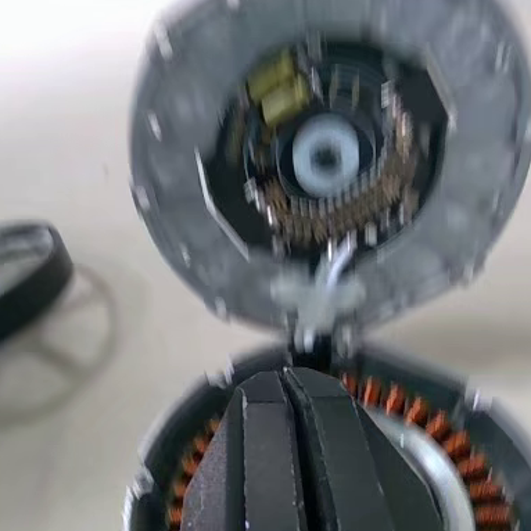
[INFO] width across the round silver metal disc @ (326, 143): 16 millimeters
